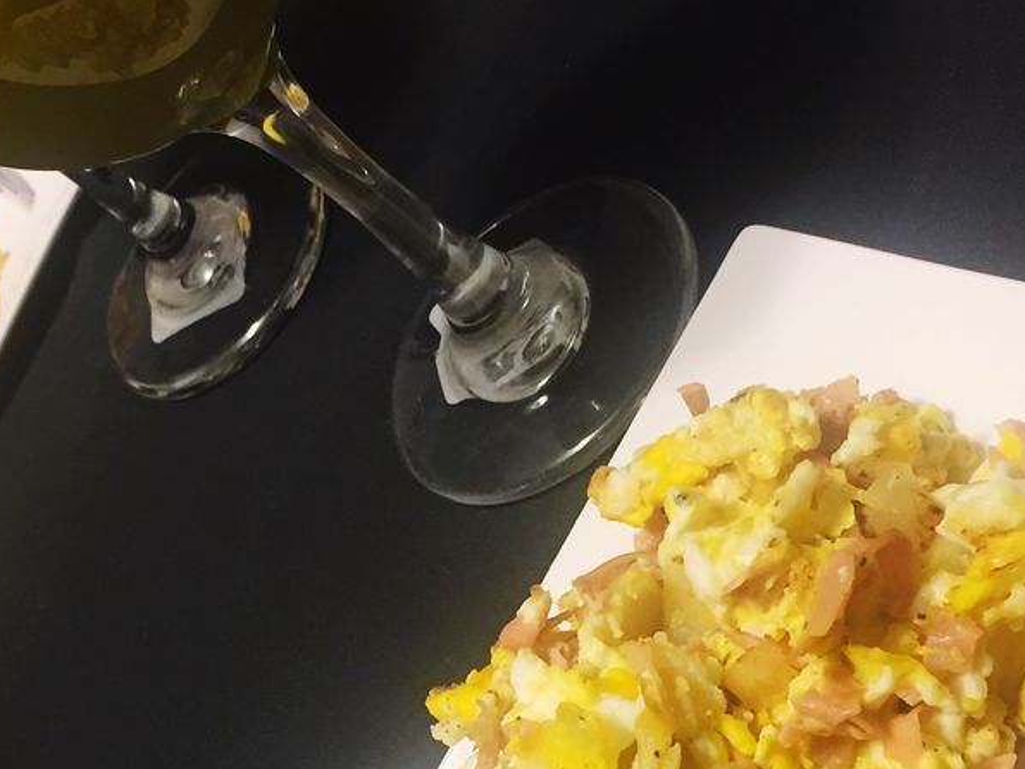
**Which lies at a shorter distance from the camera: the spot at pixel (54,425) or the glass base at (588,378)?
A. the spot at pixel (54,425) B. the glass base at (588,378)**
B. the glass base at (588,378)

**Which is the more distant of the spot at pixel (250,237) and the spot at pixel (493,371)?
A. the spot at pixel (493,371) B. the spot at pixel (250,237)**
B. the spot at pixel (250,237)

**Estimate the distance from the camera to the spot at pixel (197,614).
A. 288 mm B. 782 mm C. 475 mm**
C. 475 mm

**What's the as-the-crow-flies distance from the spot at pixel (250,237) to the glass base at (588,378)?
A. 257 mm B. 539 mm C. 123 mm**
C. 123 mm

